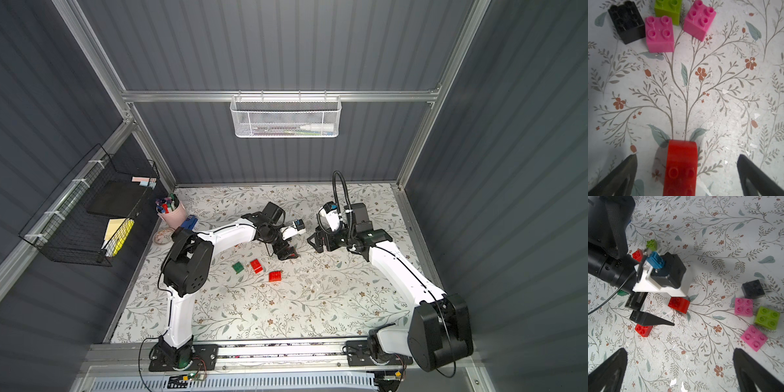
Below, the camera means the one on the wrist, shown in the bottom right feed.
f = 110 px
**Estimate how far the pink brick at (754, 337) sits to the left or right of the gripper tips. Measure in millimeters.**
Something like 131 millimeters right.

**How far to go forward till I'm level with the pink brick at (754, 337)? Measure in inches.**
3.2 inches forward.

